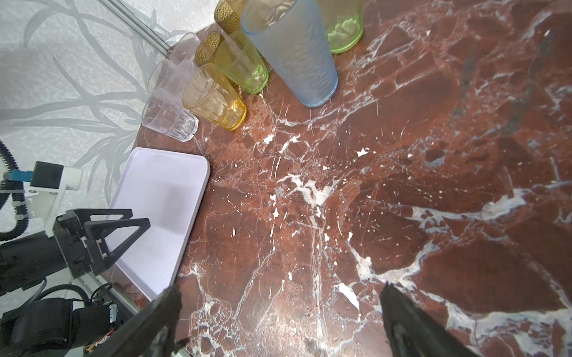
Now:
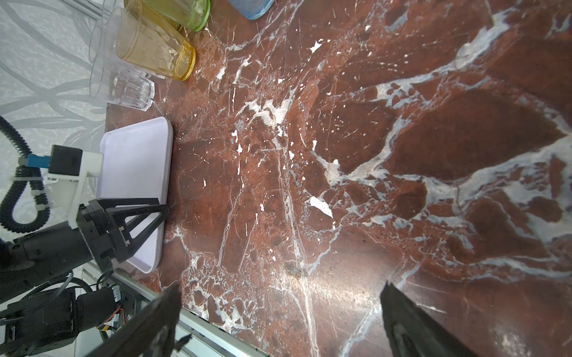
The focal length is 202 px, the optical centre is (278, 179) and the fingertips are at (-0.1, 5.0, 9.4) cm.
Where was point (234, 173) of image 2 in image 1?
[267, 234]
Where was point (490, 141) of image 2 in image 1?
[505, 290]
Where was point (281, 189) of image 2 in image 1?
[312, 266]
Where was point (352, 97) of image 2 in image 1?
[390, 208]
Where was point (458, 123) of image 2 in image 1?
[480, 265]
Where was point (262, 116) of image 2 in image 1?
[303, 192]
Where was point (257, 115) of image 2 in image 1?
[298, 189]
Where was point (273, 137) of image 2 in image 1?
[311, 215]
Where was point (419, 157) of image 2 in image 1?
[444, 282]
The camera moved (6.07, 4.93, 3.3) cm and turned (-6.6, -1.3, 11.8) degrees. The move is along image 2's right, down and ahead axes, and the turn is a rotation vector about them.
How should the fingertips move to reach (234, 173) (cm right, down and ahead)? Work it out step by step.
In image 1: (267, 234)
Lens distortion: small
Without the rotation = (267, 234) rotated by (6.6, 1.3, -11.8) degrees = (281, 210)
Disparity in x = 281 - 234 = 47 px
Pixels from centre = 281 - 278 = 3 px
Depth = (focal length · move right - pixels from centre · move ahead) / disparity = (202 · 6.07 - 3 · 3.3) / 47 = (1226.14 - 9.9) / 47 = 1216.24 / 47 = 25.9 cm
Right of the camera = (x - centre x) · depth / focal length = (234 - 278) · 25.9 / 202 = -5.6 cm
Down from the camera = (y - centre y) · depth / focal length = (173 - 179) · 25.9 / 202 = -0.8 cm
From the fingertips = (right, down, depth) - fingertips = (-5.6, -0.8, 25.9) - (-0.1, 5.0, 9.4) = (-5.5, -5.8, 16.5) cm
Between the fingers? no
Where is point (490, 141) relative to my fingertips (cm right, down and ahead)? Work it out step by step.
In image 1: (505, 290)
Lens distortion: small, but non-square pixels can throw off triangulation
Depth ≈ 13.4 cm
Right of the camera = (x - centre x) · depth / focal length = (490 - 278) · 13.4 / 202 = 14.1 cm
Down from the camera = (y - centre y) · depth / focal length = (141 - 179) · 13.4 / 202 = -2.5 cm
From the fingertips = (right, down, depth) - fingertips = (14.1, -2.5, 13.4) - (-0.1, 5.0, 9.4) = (14.2, -7.5, 4.0) cm
Between the fingers? no
